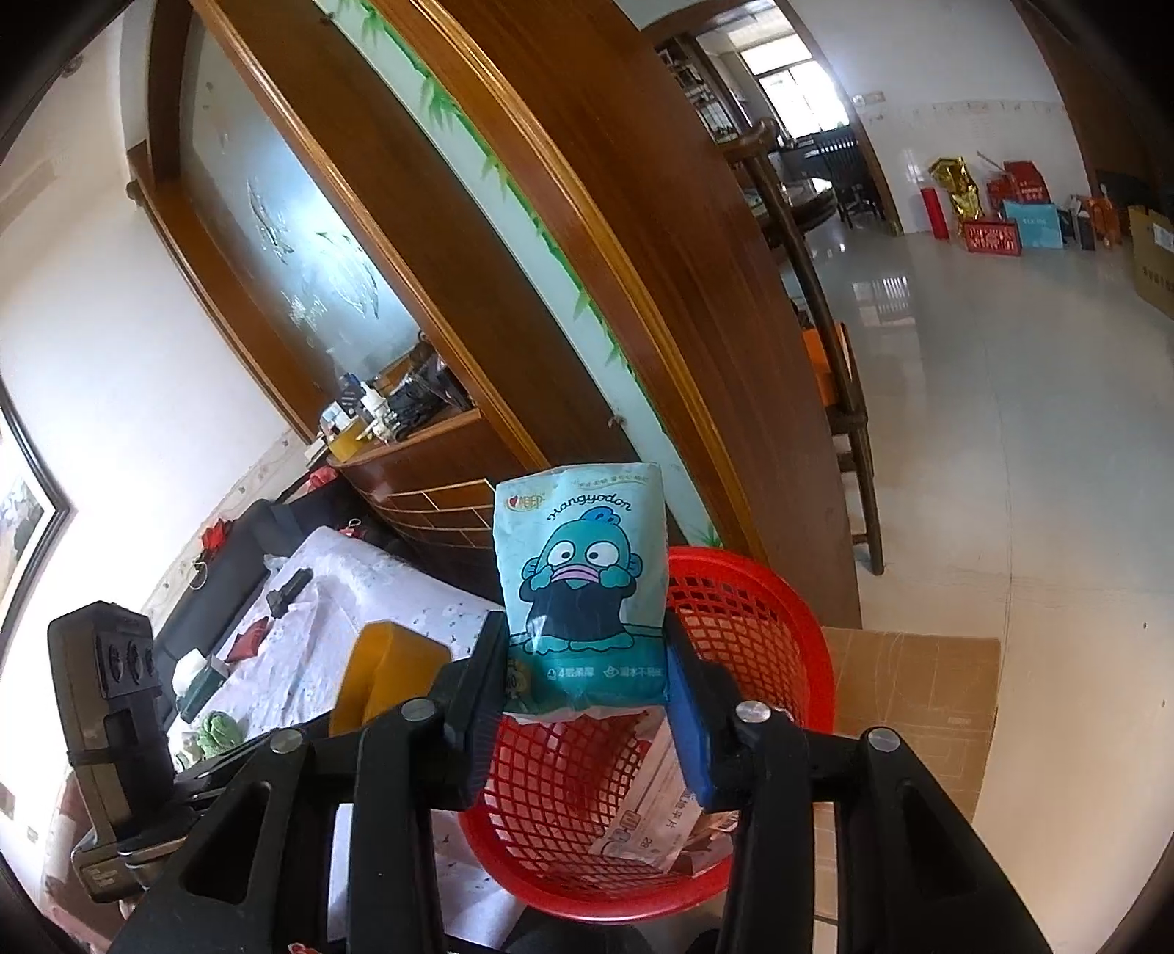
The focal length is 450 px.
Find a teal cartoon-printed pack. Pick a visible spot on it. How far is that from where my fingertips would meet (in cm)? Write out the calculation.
Where the fingertips would meet: pixel (582, 633), depth ≈ 12.9 cm
Teal cartoon-printed pack: pixel (580, 541), depth ≈ 11.0 cm
Ahead = object depth - fingertip depth = 11.0 - 12.9 = -1.9 cm
Right of the fingertips ≈ -0.1 cm
Down from the fingertips ≈ -2.9 cm
Total distance = sqrt(ahead^2 + right^2 + down^2) = sqrt((-1.9)^2 + (-0.1)^2 + (-2.9)^2) = 3.5 cm
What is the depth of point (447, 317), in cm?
45.2
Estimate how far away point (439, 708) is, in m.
0.08
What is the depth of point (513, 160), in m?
0.24
